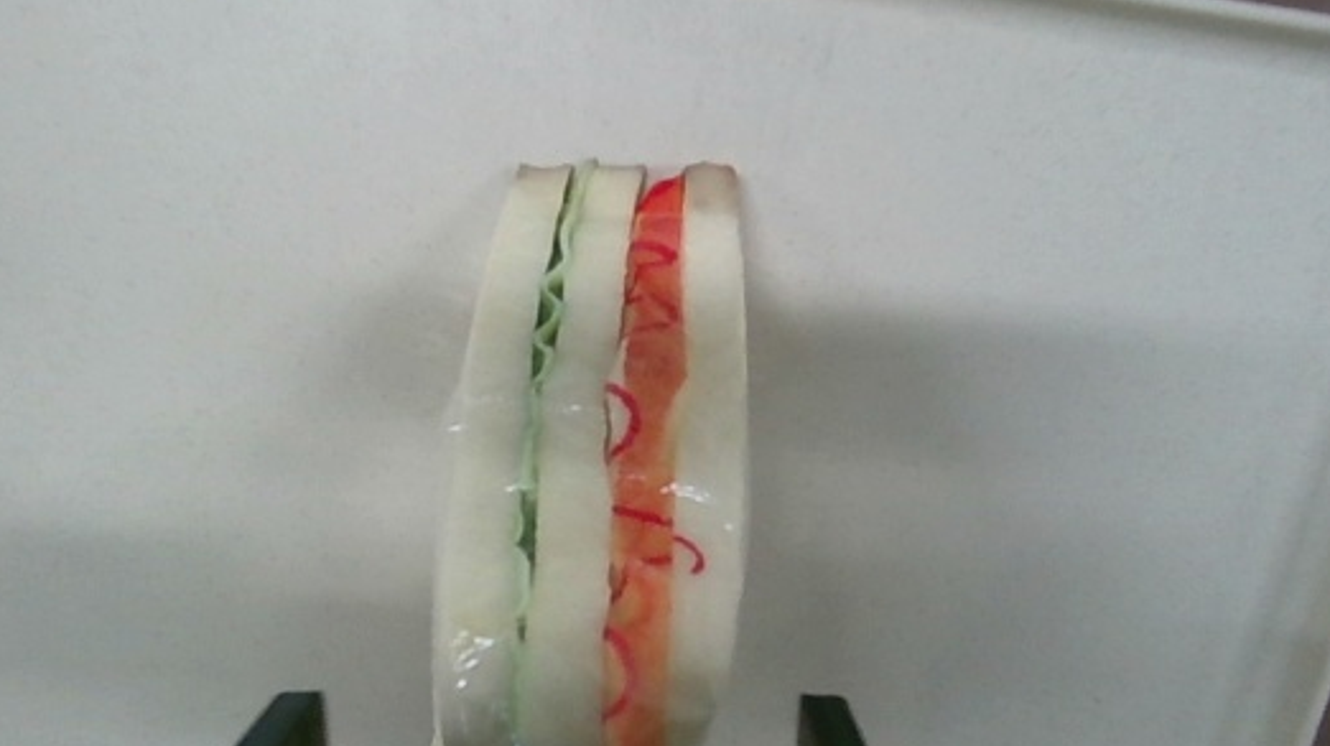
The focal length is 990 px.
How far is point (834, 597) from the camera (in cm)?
23.7
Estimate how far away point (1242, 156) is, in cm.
21.2
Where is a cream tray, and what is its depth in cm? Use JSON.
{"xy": [126, 164], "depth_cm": 20.5}
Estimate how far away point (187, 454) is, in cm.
22.2
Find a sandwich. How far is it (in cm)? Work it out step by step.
Location: (597, 548)
Edges: (437, 581), (742, 587)
Apparent size = sqrt((742 - 437)^2 + (587 - 581)^2) = 305 px
Real size ≈ 4.6 cm
Depth = focal length * real size / apparent size = 990 * 4.6 / 305 = 14.9 cm
